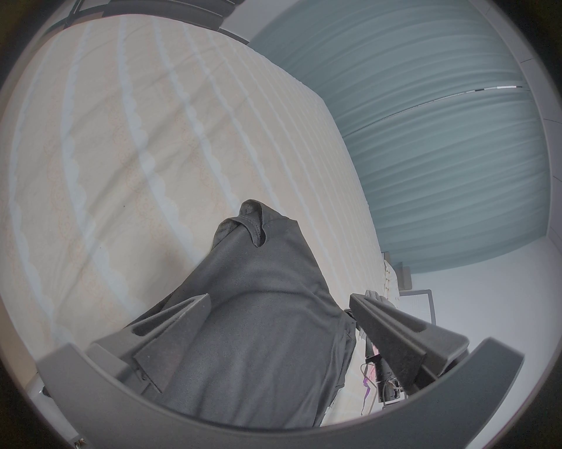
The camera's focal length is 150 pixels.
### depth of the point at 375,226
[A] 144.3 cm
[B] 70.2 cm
A

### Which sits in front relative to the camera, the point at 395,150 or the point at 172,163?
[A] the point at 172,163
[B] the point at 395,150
A

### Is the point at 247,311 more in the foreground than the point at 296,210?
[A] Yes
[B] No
A

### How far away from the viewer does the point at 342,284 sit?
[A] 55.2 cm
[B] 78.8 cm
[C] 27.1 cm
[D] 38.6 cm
D

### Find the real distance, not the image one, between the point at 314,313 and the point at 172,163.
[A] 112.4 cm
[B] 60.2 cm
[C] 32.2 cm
C

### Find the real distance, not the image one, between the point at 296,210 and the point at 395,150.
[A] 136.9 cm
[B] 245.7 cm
A

